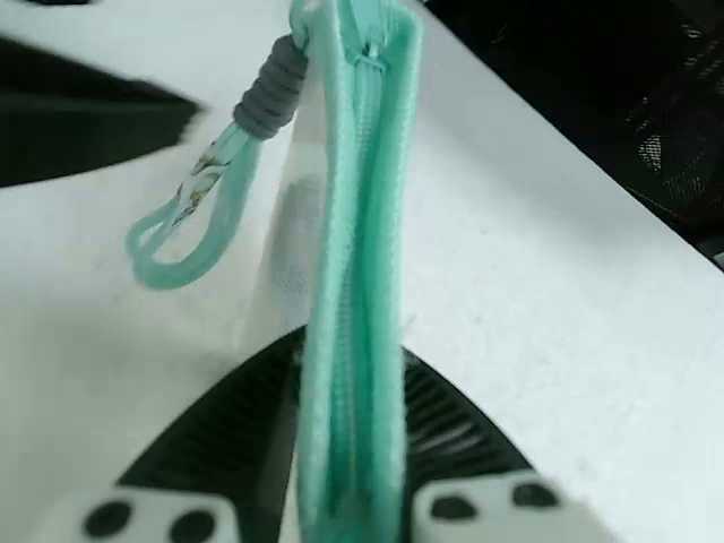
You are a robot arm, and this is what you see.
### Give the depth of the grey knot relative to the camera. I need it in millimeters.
149

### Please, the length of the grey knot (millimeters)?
28

